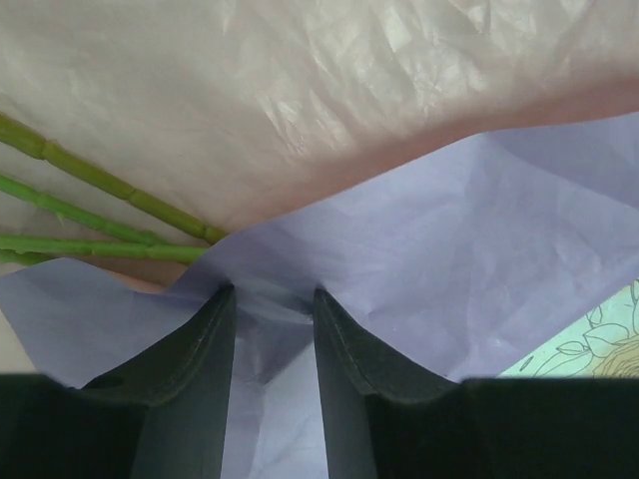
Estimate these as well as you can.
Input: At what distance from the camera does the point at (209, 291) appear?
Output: 5.6 inches
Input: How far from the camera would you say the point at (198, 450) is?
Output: 3.1 inches
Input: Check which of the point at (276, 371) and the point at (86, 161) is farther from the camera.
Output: the point at (276, 371)
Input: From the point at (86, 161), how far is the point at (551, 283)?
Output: 6.4 inches
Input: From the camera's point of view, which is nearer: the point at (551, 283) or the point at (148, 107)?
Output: the point at (148, 107)
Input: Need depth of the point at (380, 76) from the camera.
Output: 5.1 inches
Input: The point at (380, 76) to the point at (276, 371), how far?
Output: 4.4 inches
